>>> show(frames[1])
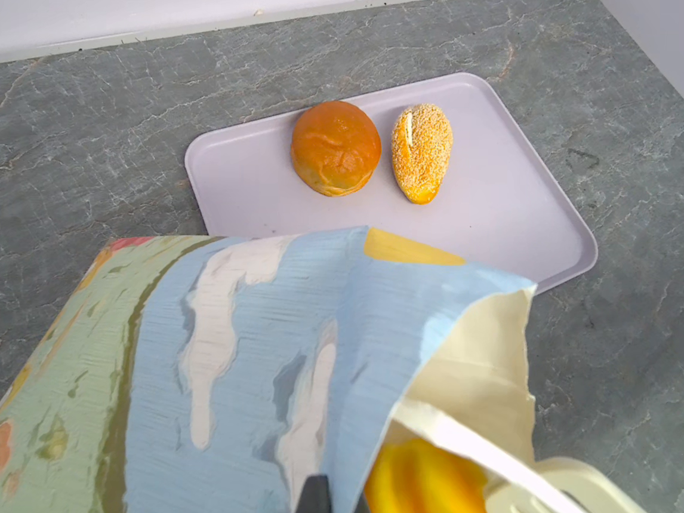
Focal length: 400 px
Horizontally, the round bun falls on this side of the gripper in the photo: right
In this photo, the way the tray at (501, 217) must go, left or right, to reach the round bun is left.
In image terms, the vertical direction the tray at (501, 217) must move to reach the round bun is up.
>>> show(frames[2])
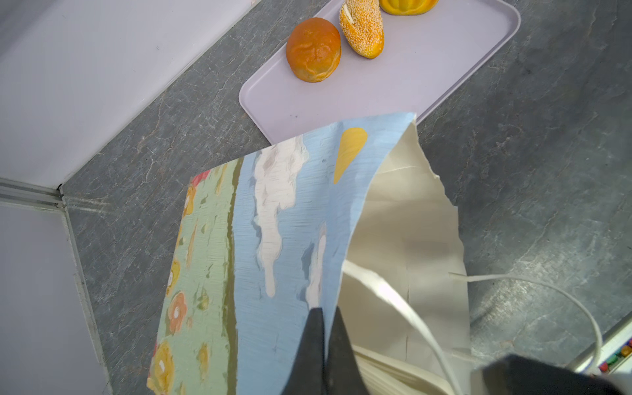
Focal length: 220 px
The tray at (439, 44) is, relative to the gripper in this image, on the right.
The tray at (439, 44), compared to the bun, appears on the right side in the image.
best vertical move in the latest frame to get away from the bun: down
